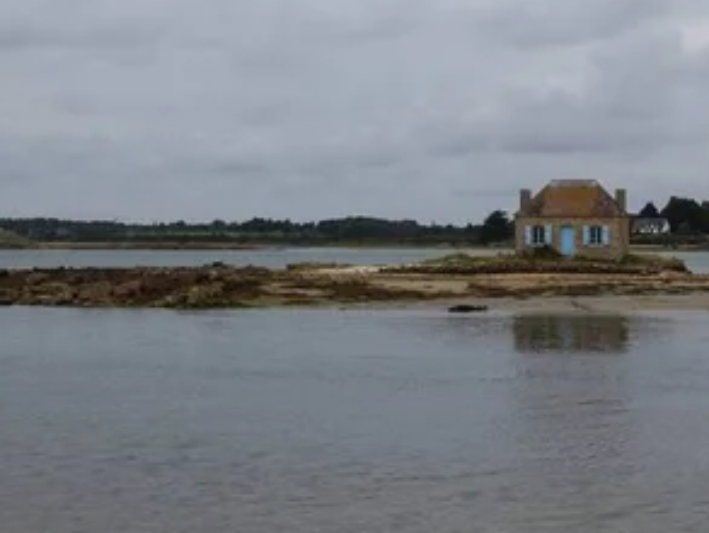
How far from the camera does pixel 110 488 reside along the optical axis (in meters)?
17.0

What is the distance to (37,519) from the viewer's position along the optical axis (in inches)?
597

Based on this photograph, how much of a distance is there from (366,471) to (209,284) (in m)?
41.7

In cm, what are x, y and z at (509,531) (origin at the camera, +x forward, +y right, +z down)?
(1436, 149, 254)

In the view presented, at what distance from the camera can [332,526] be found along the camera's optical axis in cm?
1458

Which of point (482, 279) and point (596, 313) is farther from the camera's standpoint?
point (482, 279)

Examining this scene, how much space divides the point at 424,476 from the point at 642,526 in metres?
3.82

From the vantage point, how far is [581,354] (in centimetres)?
3503

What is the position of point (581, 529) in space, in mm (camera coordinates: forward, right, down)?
(14345, 2188, 2526)

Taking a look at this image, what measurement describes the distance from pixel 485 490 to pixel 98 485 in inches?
173

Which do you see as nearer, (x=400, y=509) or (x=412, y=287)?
(x=400, y=509)

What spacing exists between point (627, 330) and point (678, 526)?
95.7ft

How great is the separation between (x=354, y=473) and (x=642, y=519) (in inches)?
168

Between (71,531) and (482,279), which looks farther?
(482,279)

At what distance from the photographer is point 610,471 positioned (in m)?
17.9

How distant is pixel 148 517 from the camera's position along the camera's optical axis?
15209mm

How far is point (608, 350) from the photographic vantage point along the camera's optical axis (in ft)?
120

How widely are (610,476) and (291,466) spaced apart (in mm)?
3927

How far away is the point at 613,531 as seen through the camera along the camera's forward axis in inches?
560

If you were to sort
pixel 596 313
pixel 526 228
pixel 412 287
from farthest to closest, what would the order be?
pixel 526 228
pixel 412 287
pixel 596 313

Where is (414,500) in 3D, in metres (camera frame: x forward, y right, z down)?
(16.09, 0.65, 2.50)

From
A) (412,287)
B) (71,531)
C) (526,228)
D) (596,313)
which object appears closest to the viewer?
(71,531)

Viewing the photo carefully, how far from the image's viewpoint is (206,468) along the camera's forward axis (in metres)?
18.5
